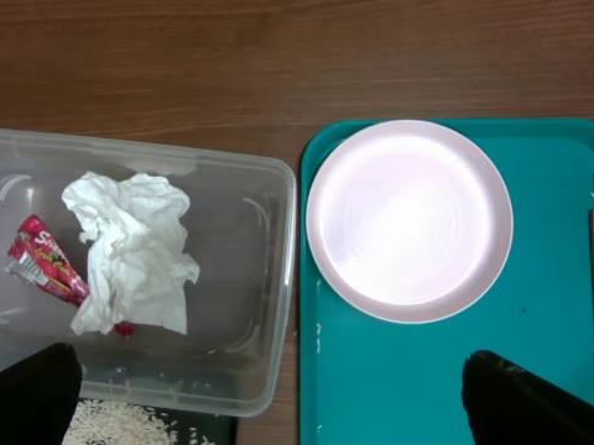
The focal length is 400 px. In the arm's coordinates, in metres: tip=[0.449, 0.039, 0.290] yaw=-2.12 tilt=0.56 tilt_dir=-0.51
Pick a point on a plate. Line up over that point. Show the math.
Plate: at (411, 220)
Where the gripper would land: (278, 298)
Error right in the picture ≈ 0.125 m
Error up in the picture ≈ 0.067 m
Picture right, in the arm's axes = (cos(yaw), sin(yaw)) = (cos(-2.12), sin(-2.12)) = (-0.522, -0.853)
Picture up, in the arm's axes = (-sin(yaw), cos(yaw)) = (0.853, -0.522)
Move = error right × picture right + error up × picture up = 0.125 × (-0.522, -0.853) + 0.067 × (0.853, -0.522) = (-0.008, -0.142) m
Goal = tip + move = (0.449, 0.039) + (-0.008, -0.142) = (0.441, -0.103) m
Length of the move = √((-0.008)² + (-0.142)²) = 0.142 m
Lined up before moving (within 0.02 m)? 0.142 ≥ 0.02, so no
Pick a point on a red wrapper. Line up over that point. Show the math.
Red wrapper: at (40, 265)
Where the gripper would land: (278, 298)
Error right in the picture ≈ -0.210 m
Error up in the picture ≈ 0.020 m
Picture right, in the arm's axes = (cos(yaw), sin(yaw)) = (cos(-2.12), sin(-2.12)) = (-0.522, -0.853)
Picture up, in the arm's axes = (-sin(yaw), cos(yaw)) = (0.853, -0.522)
Move = error right × picture right + error up × picture up = -0.210 × (-0.522, -0.853) + 0.020 × (0.853, -0.522) = (0.127, 0.169) m
Goal = tip + move = (0.449, 0.039) + (0.127, 0.169) = (0.576, 0.208) m
Length of the move = √(0.127² + 0.169²) = 0.211 m
Lined up before moving (within 0.02 m)? 0.211 ≥ 0.02, so no
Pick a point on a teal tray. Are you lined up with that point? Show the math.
Teal tray: at (380, 377)
Where the gripper would land: (278, 298)
Error right in the picture ≈ 0.095 m
Error up in the picture ≈ -0.080 m
Picture right, in the arm's axes = (cos(yaw), sin(yaw)) = (cos(-2.12), sin(-2.12)) = (-0.522, -0.853)
Picture up, in the arm's axes = (-sin(yaw), cos(yaw)) = (0.853, -0.522)
Move = error right × picture right + error up × picture up = 0.095 × (-0.522, -0.853) + (-0.080) × (0.853, -0.522) = (-0.118, -0.039) m
Goal = tip + move = (0.449, 0.039) + (-0.118, -0.039) = (0.331, 0.000) m
Length of the move = √((-0.118)² + (-0.039)²) = 0.124 m
Lined up (within 0.02 m)? 0.124 ≥ 0.02, so no
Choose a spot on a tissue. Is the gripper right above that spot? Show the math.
Tissue: at (128, 210)
Where the gripper would land: (278, 298)
Error right in the picture ≈ -0.131 m
Error up in the picture ≈ 0.069 m
Picture right, in the arm's axes = (cos(yaw), sin(yaw)) = (cos(-2.12), sin(-2.12)) = (-0.522, -0.853)
Picture up, in the arm's axes = (-sin(yaw), cos(yaw)) = (0.853, -0.522)
Move = error right × picture right + error up × picture up = -0.131 × (-0.522, -0.853) + 0.069 × (0.853, -0.522) = (0.127, 0.076) m
Goal = tip + move = (0.449, 0.039) + (0.127, 0.076) = (0.576, 0.115) m
Length of the move = √(0.127² + 0.076²) = 0.148 m
Lined up (within 0.02 m)? 0.148 ≥ 0.02, so no
